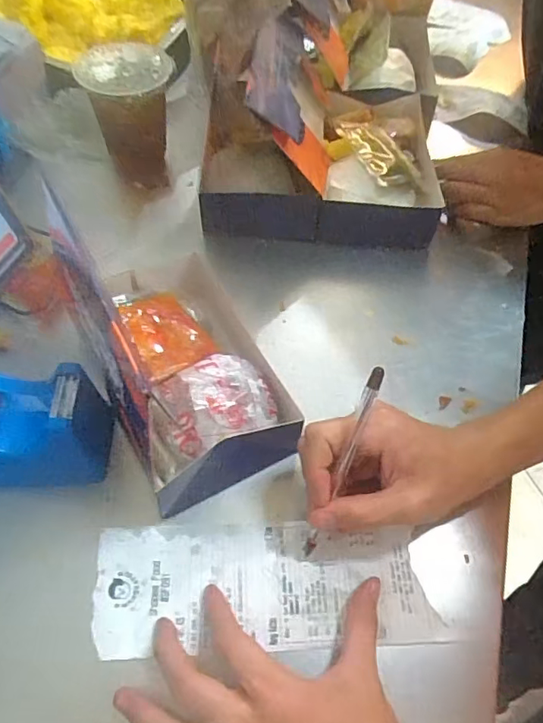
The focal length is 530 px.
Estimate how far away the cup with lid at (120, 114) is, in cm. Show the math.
Edges: (135, 43), (136, 187)
Real size ≈ 14.1 cm
Apparent size = √((136 − 135)² + (187 − 43)²) = 144 px
Depth = focal length × real size / apparent size = 530 × 14.1 / 144 = 51.9 cm
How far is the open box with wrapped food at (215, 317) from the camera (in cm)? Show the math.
Edges: (44, 180), (186, 509)
Real size ≈ 28.2 cm
Apparent size = √((186 − 44)² + (509 − 180)²) = 358 px
Depth = focal length × real size / apparent size = 530 × 28.2 / 358 = 41.7 cm
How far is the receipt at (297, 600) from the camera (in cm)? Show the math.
Edges: (92, 598), (418, 579)
Real size ≈ 21.2 cm
Apparent size = √((418 − 92)² + (598 − 579)²) = 327 px
Depth = focal length × real size / apparent size = 530 × 21.2 / 327 = 34.4 cm
